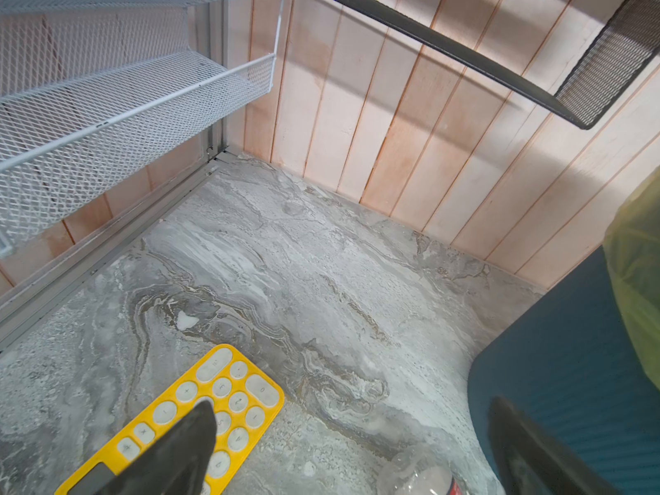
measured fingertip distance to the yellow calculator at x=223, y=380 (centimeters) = 20.6
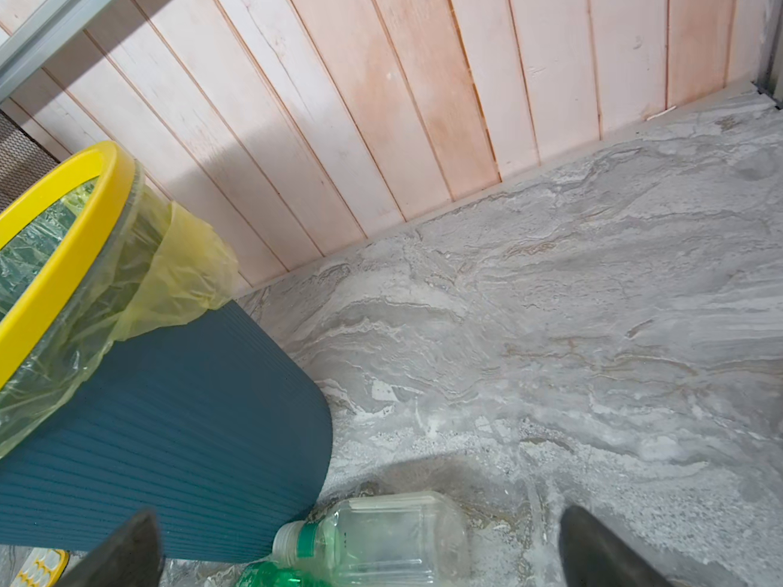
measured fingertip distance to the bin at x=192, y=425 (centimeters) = 20.6
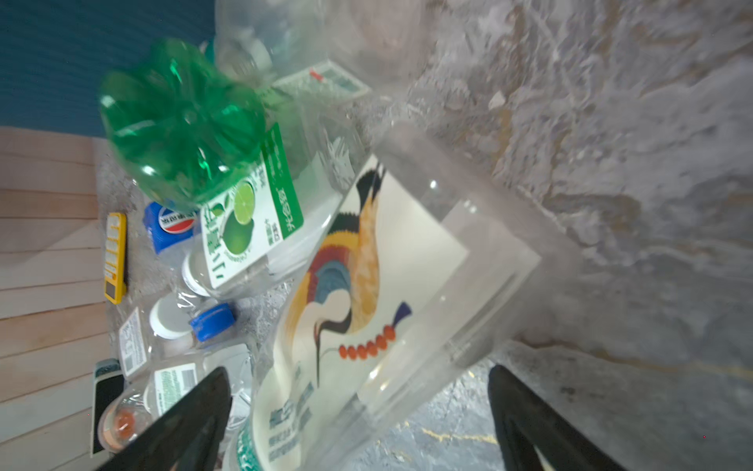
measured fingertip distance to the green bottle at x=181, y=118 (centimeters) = 11.7
